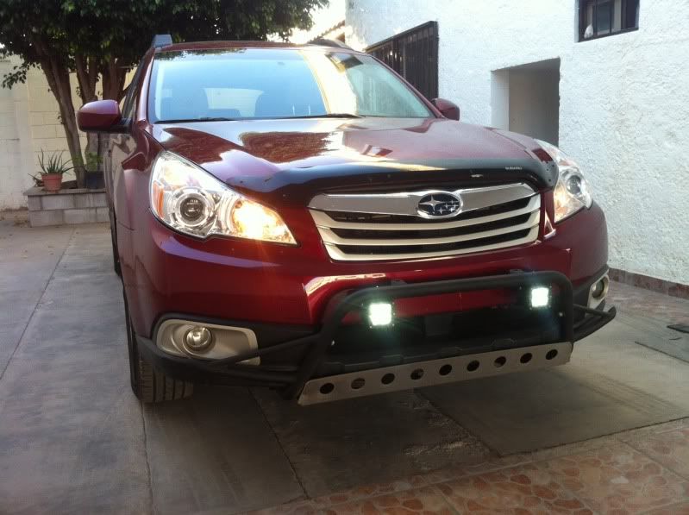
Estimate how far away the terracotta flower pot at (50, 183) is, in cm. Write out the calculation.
Edges: (41, 180), (62, 180)
Physical size ≈ 29.4 cm
Size in pixels = 62 − 41 = 21 px
Focal length ≈ 720 px
Depth = focal length × physical size ÷ size in pixels = 720 × 29.4 ÷ 21 = 1008.0 cm
